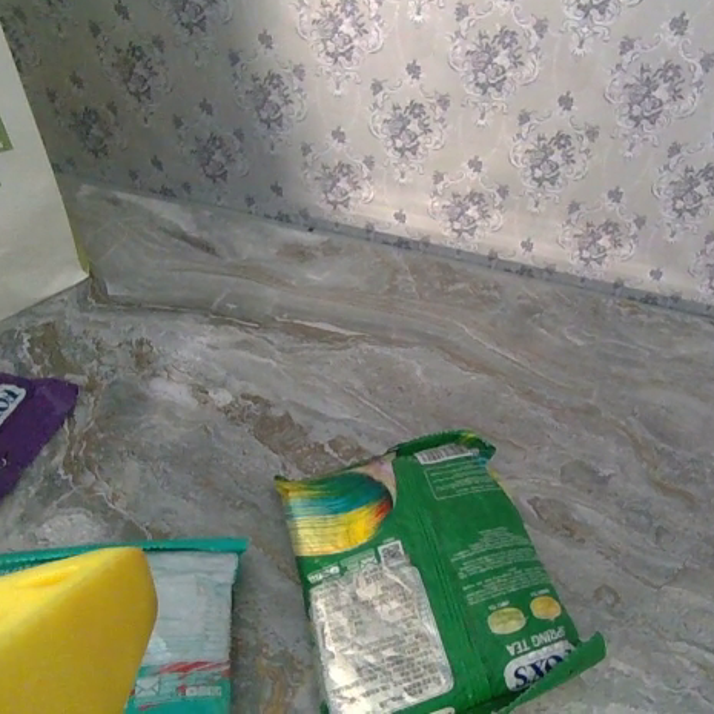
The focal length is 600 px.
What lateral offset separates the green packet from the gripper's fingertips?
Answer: Left 0.013 m.
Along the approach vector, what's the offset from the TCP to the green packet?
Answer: Approx. 0.152 m.
